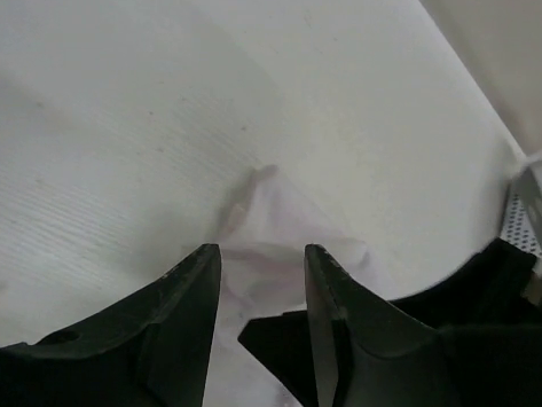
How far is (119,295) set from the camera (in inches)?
10.01

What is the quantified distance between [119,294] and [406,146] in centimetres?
37.6

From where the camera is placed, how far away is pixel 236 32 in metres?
0.350

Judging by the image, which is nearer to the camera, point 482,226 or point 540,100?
point 482,226

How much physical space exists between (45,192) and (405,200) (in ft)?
1.226

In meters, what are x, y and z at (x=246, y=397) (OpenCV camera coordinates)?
(-0.016, 0.133, 0.305)

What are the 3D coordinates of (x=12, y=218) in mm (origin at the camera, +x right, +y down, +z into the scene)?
(-129, 7, 222)

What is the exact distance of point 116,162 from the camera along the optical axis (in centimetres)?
26.4

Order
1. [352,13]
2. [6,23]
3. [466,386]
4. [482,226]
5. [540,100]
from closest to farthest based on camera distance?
[466,386]
[6,23]
[352,13]
[482,226]
[540,100]

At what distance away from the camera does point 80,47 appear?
26.0 cm

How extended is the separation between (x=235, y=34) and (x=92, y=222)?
0.189 metres

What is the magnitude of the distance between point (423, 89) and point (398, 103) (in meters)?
0.079

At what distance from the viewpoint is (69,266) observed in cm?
23.7

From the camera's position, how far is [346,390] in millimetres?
71

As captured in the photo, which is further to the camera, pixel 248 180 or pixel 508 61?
pixel 508 61

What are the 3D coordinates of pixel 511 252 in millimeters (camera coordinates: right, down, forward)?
(88, 18, 162)

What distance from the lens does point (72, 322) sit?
0.234m

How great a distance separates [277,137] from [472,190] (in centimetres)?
39.4

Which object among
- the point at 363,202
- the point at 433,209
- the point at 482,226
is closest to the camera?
the point at 363,202

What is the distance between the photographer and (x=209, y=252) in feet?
0.439

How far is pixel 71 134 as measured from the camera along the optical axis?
0.249 m

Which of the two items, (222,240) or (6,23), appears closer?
(6,23)

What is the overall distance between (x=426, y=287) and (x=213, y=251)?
414mm
